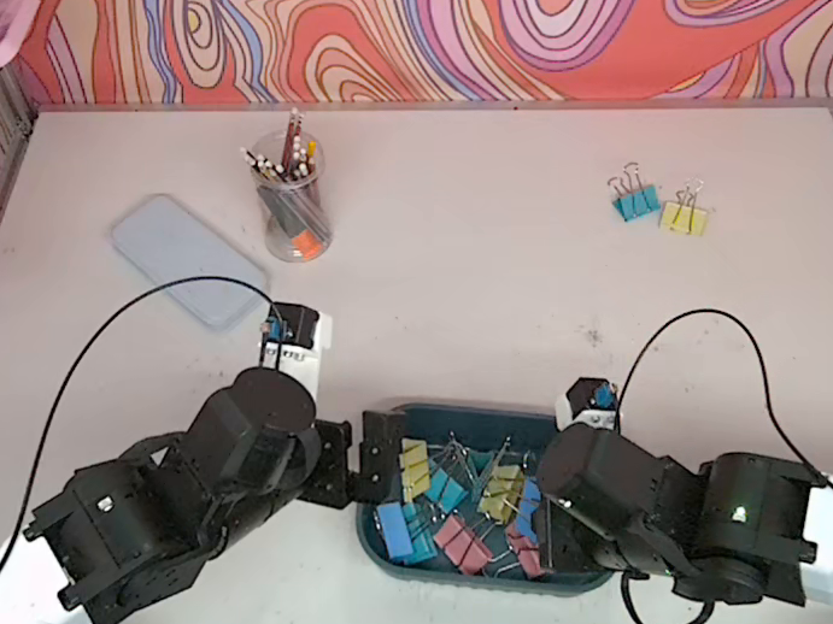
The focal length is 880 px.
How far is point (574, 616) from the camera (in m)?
0.81
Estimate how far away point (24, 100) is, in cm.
122.7
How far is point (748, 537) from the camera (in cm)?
52.9
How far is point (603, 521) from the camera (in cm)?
58.9
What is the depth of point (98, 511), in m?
0.52
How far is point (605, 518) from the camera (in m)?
0.59
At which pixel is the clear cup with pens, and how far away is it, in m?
(286, 174), 0.948 m
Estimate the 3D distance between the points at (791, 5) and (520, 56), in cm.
35.4
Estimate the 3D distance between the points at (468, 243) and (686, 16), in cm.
42.5
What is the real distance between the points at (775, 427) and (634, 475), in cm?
9.7
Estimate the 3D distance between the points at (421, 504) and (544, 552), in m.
0.21
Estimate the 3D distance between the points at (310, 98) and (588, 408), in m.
0.69
